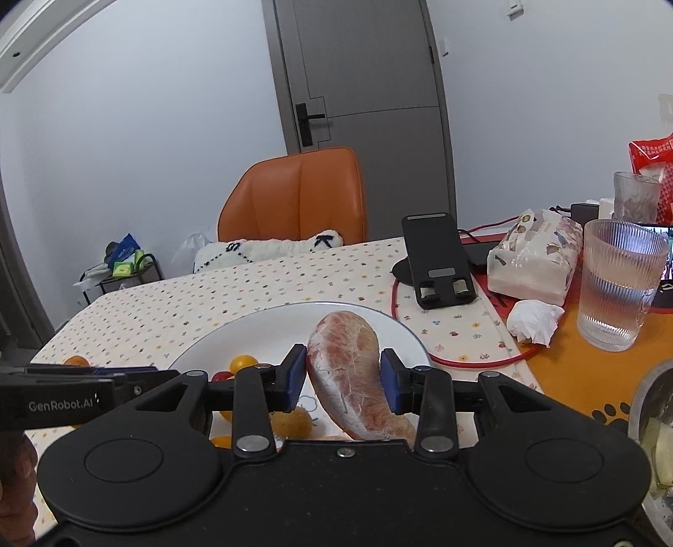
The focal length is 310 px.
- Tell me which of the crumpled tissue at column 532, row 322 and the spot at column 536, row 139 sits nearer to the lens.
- the crumpled tissue at column 532, row 322
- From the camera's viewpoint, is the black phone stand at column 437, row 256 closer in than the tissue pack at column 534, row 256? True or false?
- false
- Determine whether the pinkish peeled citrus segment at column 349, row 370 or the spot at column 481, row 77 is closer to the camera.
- the pinkish peeled citrus segment at column 349, row 370
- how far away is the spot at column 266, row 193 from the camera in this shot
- approximately 85.1 centimetres
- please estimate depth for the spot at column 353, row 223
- approximately 67.5 centimetres
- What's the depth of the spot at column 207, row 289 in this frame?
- approximately 46.8 centimetres
